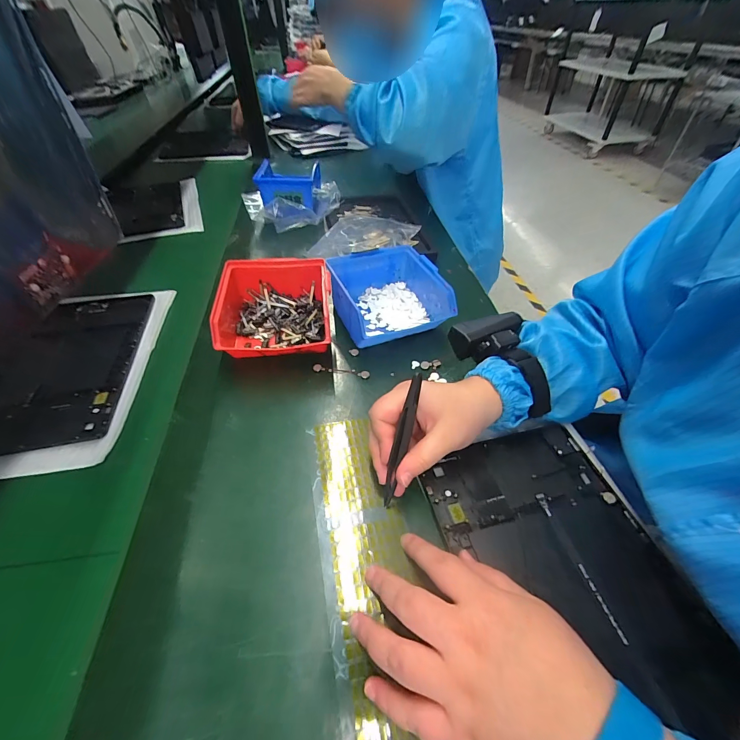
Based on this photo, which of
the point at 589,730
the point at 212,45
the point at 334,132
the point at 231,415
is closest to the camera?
the point at 589,730

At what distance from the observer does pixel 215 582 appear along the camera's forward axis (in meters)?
0.24

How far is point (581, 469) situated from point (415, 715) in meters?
0.23

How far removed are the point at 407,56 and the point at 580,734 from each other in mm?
1074

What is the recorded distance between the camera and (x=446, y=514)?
10.93 inches

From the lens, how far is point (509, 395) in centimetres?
29.1

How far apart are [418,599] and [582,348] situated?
0.25m

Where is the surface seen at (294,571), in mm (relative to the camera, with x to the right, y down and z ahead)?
(-55, 148, 253)

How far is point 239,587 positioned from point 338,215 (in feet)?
1.93

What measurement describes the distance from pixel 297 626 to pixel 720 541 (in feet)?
0.88

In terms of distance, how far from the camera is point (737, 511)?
0.671 ft

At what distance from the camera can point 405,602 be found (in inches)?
8.06

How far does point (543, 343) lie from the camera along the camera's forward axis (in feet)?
1.03

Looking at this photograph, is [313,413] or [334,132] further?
[334,132]

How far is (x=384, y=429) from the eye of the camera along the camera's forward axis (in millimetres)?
274

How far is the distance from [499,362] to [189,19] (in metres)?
2.03

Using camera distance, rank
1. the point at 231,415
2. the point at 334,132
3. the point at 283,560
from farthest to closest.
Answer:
the point at 334,132
the point at 231,415
the point at 283,560

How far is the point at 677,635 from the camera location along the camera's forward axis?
0.23 metres

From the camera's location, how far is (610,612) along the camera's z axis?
236 mm

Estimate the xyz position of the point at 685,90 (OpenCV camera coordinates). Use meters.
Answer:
(1.669, -1.477, 1.772)

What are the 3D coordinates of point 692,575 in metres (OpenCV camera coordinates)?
(0.204, 0.130, 0.215)

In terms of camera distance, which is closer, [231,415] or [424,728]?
[424,728]

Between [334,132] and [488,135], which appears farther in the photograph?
[334,132]
